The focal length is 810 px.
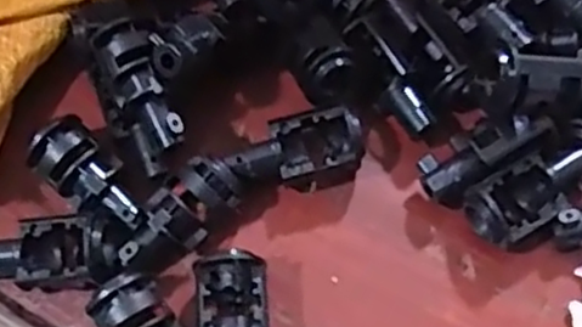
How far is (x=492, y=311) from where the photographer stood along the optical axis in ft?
0.995

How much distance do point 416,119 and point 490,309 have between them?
78mm

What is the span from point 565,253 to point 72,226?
7.45 inches

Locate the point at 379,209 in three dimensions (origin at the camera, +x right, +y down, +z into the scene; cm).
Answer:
(3.5, 1.8, 32.3)

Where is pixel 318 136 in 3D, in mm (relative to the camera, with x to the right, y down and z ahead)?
(11, -10, 328)

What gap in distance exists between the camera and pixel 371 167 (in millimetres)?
329

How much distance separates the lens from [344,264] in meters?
0.315

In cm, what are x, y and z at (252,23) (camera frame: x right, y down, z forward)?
(-1.6, -5.8, 34.4)

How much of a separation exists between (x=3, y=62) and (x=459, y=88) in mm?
180

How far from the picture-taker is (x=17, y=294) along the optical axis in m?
0.315

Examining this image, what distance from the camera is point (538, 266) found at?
0.307 m

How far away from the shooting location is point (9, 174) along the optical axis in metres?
0.340

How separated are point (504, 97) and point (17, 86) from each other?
0.190 metres

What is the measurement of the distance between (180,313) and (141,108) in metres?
0.079

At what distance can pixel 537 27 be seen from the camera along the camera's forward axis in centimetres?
31.1

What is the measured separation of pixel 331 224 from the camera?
0.322 metres

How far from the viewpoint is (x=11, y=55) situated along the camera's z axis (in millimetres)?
330

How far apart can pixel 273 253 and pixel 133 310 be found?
0.199 ft
